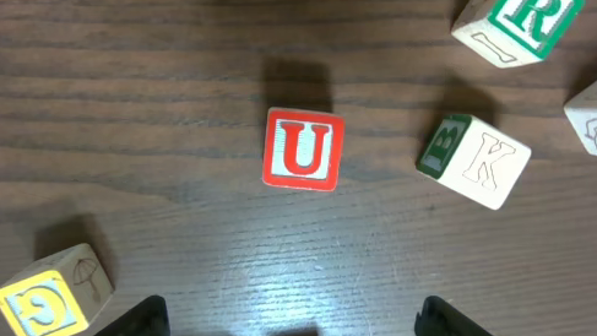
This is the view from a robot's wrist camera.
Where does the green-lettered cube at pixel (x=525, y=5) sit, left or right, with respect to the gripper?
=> Right
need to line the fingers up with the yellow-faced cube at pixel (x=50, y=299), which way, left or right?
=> Left
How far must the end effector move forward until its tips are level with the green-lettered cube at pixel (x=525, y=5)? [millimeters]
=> 93 mm
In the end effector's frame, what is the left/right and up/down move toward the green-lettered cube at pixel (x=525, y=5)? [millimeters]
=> Right 90 mm, up 65 mm
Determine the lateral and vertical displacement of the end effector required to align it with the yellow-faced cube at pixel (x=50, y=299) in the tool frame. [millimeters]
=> Left 99 mm, down 47 mm
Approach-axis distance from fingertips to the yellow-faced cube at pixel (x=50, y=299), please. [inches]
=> 2.2 in
